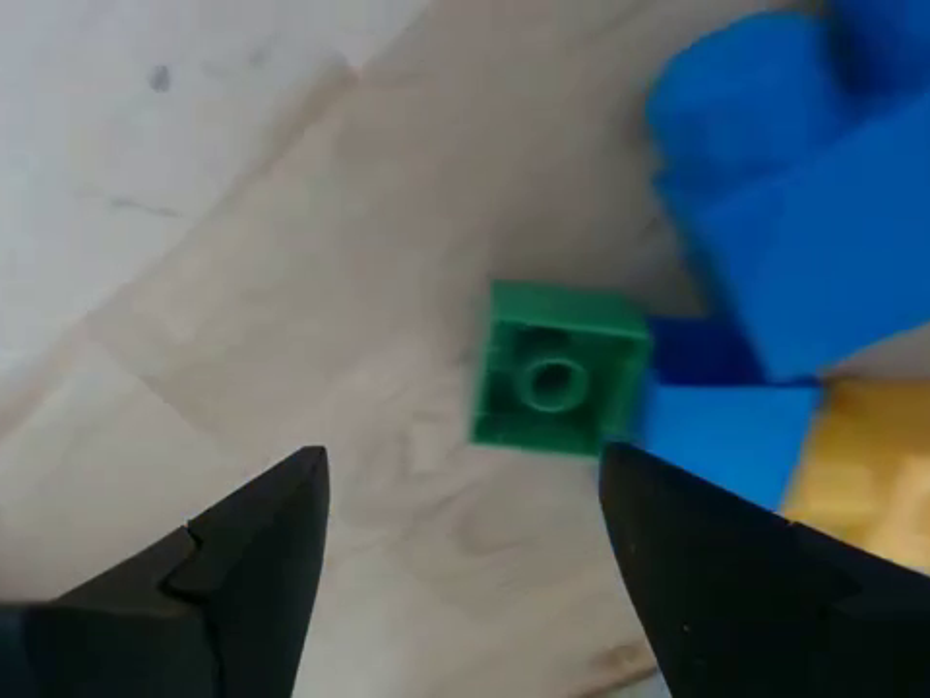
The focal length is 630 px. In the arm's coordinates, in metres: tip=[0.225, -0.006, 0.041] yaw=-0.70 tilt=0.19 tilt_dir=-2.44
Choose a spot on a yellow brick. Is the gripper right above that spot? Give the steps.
Yellow brick: at (921, 493)
Spot straight below the gripper: (452, 343)
Error right in the picture ≈ 0.090 m
Error up in the picture ≈ -0.013 m
Picture right, in the arm's axes = (cos(yaw), sin(yaw)) = (cos(-0.70), sin(-0.70)) = (0.765, -0.644)
Picture up, in the arm's axes = (-sin(yaw), cos(yaw)) = (0.644, 0.765)
Move = error right * picture right + error up * picture up = 0.090 * (0.765, -0.644) + (-0.013) * (0.644, 0.765) = (0.060, -0.068) m
Target = tip + move = (0.225, -0.006) + (0.060, -0.068) = (0.285, -0.074) m
Length of the move = sqrt(0.060^2 + (-0.068)^2) = 0.091 m
Lined up (within 0.02 m)? 0.091 >= 0.02, so no
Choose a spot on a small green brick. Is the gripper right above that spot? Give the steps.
Small green brick: at (557, 369)
Spot straight below the gripper: (452, 343)
Error right in the picture ≈ 0.021 m
Error up in the picture ≈ 0.003 m
Picture right, in the arm's axes = (cos(yaw), sin(yaw)) = (cos(-0.70), sin(-0.70)) = (0.765, -0.644)
Picture up, in the arm's axes = (-sin(yaw), cos(yaw)) = (0.644, 0.765)
Move = error right * picture right + error up * picture up = 0.021 * (0.765, -0.644) + 0.003 * (0.644, 0.765) = (0.018, -0.011) m
Target = tip + move = (0.225, -0.006) + (0.018, -0.011) = (0.243, -0.017) m
Length of the move = sqrt(0.018^2 + (-0.011)^2) = 0.021 m
Lined up (within 0.02 m)? 0.021 >= 0.02, so no
